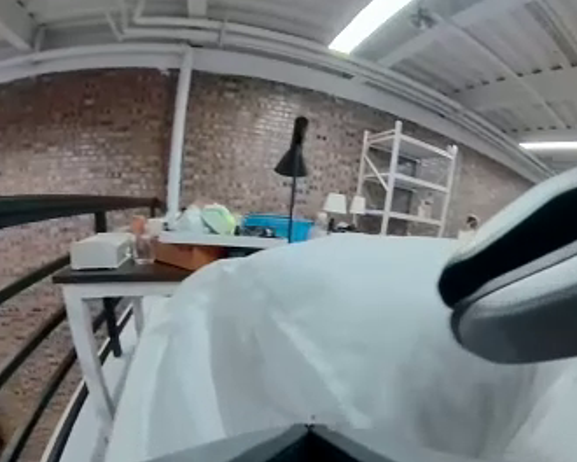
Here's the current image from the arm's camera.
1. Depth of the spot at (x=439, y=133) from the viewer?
Estimated at 362 cm.
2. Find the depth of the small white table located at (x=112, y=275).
It's roughly 67 cm from the lens.
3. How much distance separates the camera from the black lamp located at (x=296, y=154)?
Close to 94 cm.
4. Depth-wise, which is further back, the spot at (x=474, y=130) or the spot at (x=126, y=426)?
Looks like the spot at (x=474, y=130).
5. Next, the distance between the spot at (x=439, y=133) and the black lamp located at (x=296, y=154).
Roughly 366 cm in a straight line.
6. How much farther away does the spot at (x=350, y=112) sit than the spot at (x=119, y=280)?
Around 254 cm, I think.
